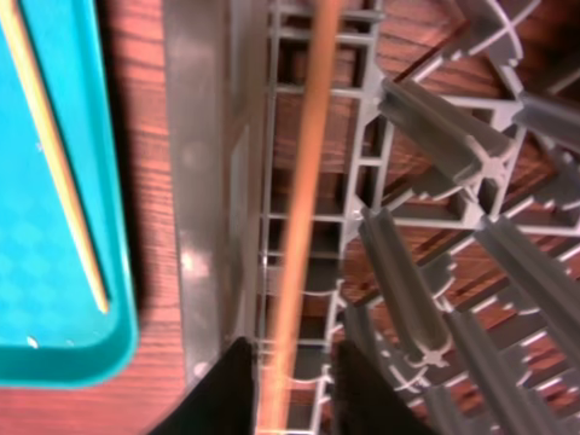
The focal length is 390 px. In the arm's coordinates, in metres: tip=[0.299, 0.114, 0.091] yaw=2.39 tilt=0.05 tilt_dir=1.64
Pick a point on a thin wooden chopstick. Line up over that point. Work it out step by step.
Thin wooden chopstick: at (58, 169)
Going straight down, the gripper lands at: (286, 211)
Offset right in the picture ≈ -0.098 m
Offset up in the picture ≈ 0.017 m
Picture right, in the arm's axes = (cos(yaw), sin(yaw)) = (cos(2.39), sin(2.39)) = (-0.731, 0.683)
Picture up, in the arm's axes = (-sin(yaw), cos(yaw)) = (-0.683, -0.731)
Move = offset right · picture right + offset up · picture up = -0.098 · (-0.731, 0.683) + 0.017 · (-0.683, -0.731) = (0.060, -0.079) m
New position = tip + move = (0.299, 0.114) + (0.060, -0.079) = (0.359, 0.035) m
Length of the move = √(0.060² + (-0.079)²) = 0.099 m
Lined up already (within 0.02 m)? 0.099 ≥ 0.02, so no
